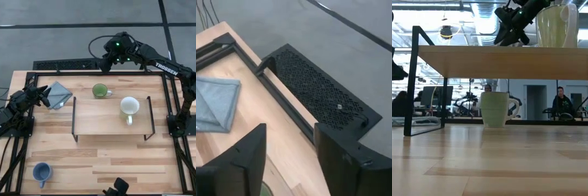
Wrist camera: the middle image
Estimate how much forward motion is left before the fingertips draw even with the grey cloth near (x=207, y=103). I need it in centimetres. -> 33.3 centimetres.
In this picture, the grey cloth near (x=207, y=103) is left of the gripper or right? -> Left.
